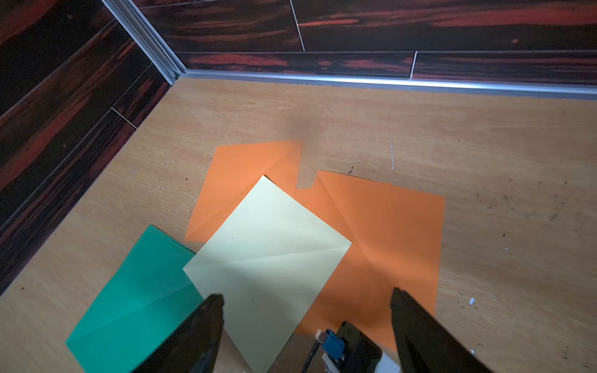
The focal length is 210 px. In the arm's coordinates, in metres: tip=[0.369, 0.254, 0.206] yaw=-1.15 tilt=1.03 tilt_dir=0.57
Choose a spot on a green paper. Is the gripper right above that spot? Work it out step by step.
Green paper: at (138, 297)
Spot straight below the gripper: (339, 316)
Error right in the picture ≈ -0.314 m
Error up in the picture ≈ 0.022 m
Picture right, in the arm's axes = (cos(yaw), sin(yaw)) = (cos(-1.15), sin(-1.15)) = (0.408, -0.913)
Picture up, in the arm's axes = (-sin(yaw), cos(yaw)) = (0.913, 0.408)
Move = error right * picture right + error up * picture up = -0.314 * (0.408, -0.913) + 0.022 * (0.913, 0.408) = (-0.108, 0.296) m
Goal = tip + move = (0.369, 0.254) + (-0.108, 0.296) = (0.261, 0.550) m
Distance to move = sqrt((-0.108)^2 + 0.296^2) = 0.315 m
Lined up (within 0.02 m)? 0.315 >= 0.02, so no
